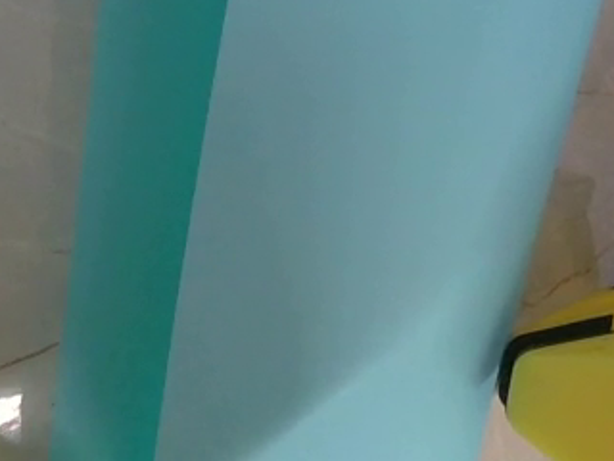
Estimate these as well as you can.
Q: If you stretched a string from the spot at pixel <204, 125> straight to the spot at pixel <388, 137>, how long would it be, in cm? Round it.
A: 3 centimetres.
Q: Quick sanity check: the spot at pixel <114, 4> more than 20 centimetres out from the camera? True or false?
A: False.
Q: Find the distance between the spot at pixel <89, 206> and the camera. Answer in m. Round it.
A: 0.09 metres.
